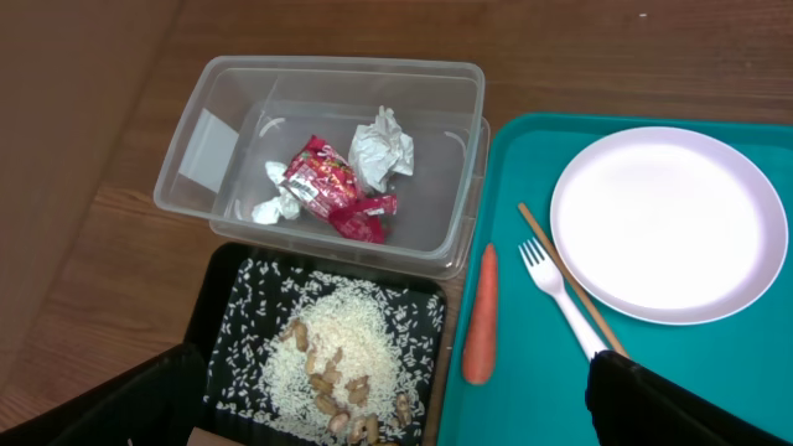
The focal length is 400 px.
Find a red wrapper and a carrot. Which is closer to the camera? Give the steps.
Red wrapper: pixel (320, 181), depth ≈ 42.6 cm
Carrot: pixel (483, 327), depth ≈ 36.7 cm
Comparison: 36.7 < 42.6
Closer to the camera: carrot
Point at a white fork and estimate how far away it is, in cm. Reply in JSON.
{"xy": [543, 271], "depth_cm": 38.2}
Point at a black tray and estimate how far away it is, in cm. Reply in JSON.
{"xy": [218, 421], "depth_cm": 42.4}
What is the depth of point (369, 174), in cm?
41.8
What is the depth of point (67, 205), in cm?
55.5
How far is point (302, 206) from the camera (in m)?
0.436
